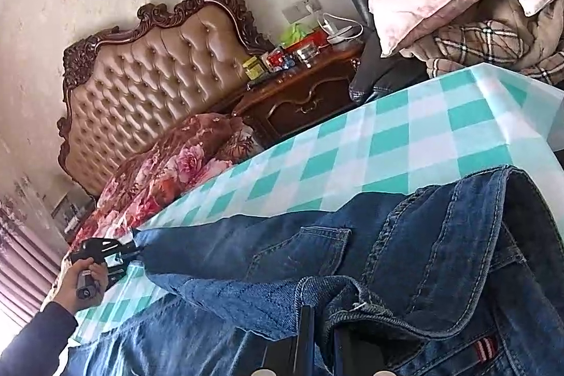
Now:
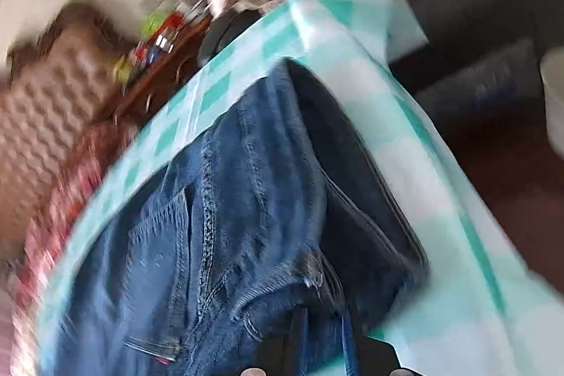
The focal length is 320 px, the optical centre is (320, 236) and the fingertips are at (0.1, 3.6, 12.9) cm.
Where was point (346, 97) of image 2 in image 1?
[556, 214]
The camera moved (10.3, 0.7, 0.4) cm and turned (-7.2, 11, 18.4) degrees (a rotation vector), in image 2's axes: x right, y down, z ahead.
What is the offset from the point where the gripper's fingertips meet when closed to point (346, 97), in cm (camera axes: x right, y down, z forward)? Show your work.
Same point in image 1: (556, 214)
Lens distortion: too large to triangulate
Estimated depth ≈ 21.4 cm
Right of the camera ≈ 1.9 cm
Down from the camera ≈ -10.0 cm
Offset = (right, down, depth) - fingertips = (1.9, -10.0, 21.4) - (0.1, 3.6, 12.9) = (1.8, -13.6, 8.5) cm
Between the fingers? no
